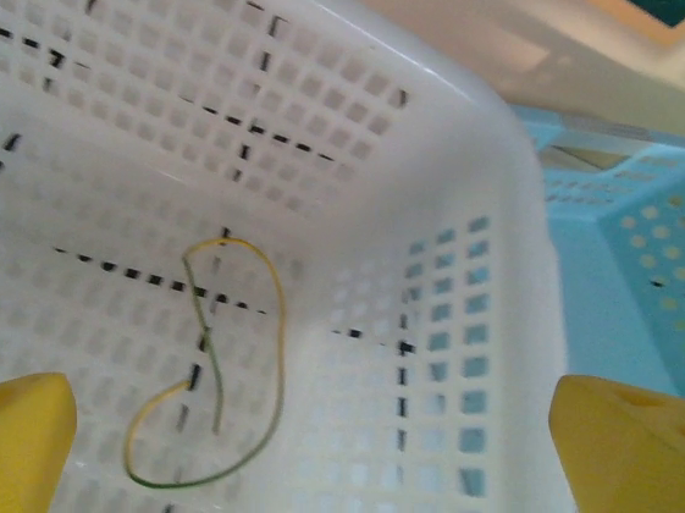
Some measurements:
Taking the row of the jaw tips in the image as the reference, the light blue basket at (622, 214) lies above it.
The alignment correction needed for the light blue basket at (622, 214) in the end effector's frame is 8.9 inches right and 3.0 inches down.
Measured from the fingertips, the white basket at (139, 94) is 6.3 inches away.
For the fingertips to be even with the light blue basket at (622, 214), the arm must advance 9.6 inches.
